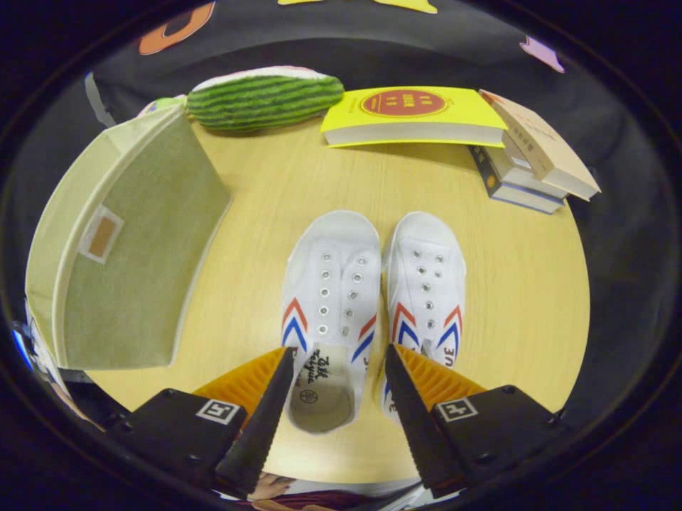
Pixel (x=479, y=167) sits 0.297 metres from the camera.
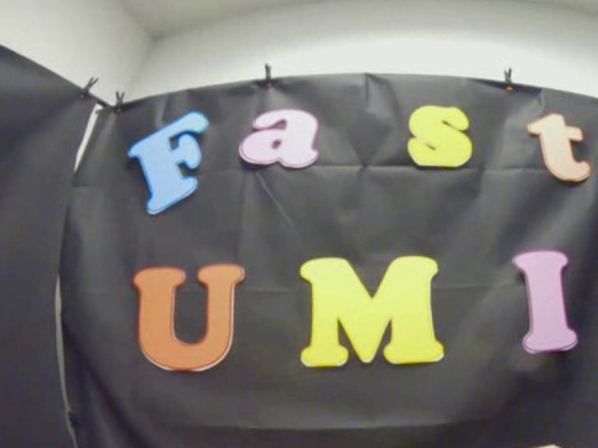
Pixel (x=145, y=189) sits 1.318 metres from the camera.
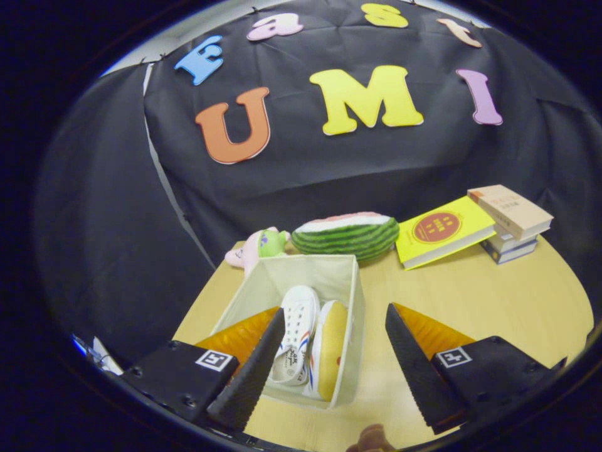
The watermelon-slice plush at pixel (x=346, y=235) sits 0.469 metres from the camera.
